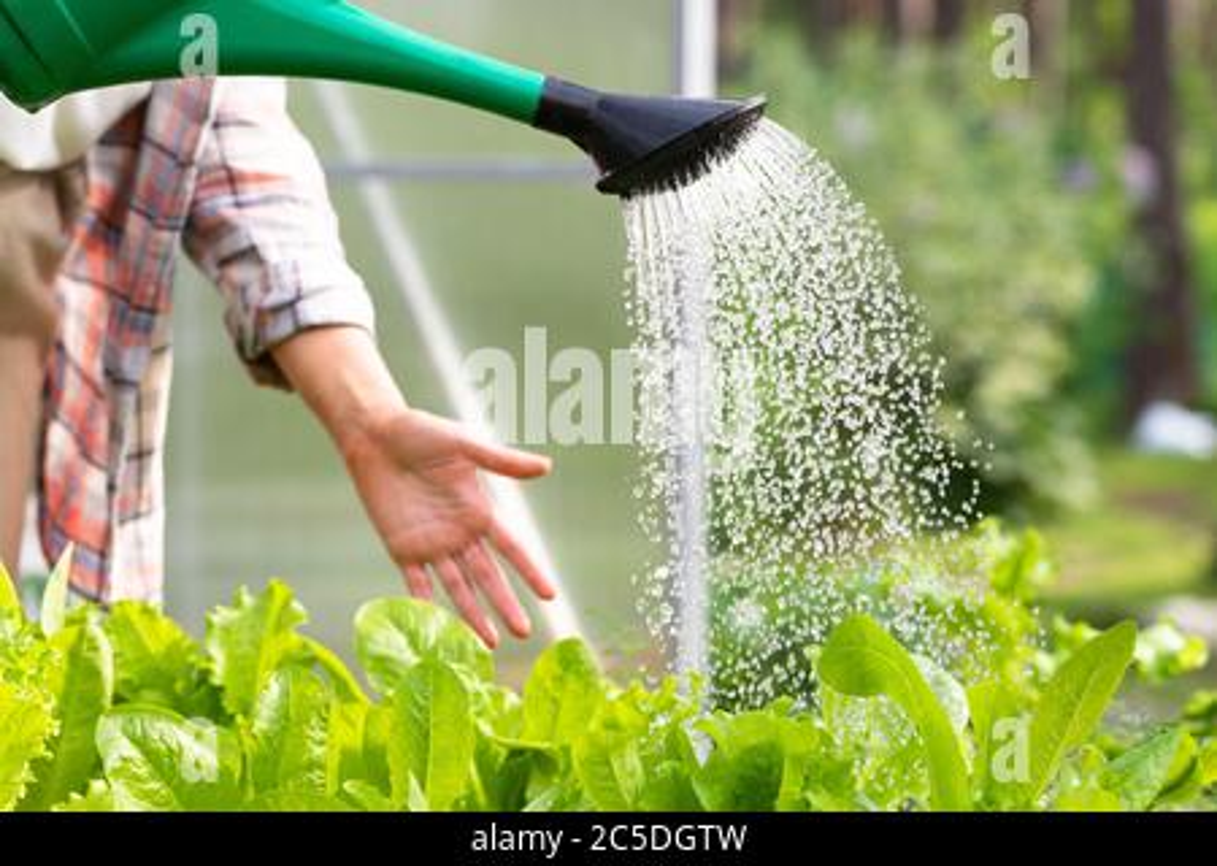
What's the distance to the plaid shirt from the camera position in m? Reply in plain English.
The camera sees the plaid shirt at a depth of 2.93 m.
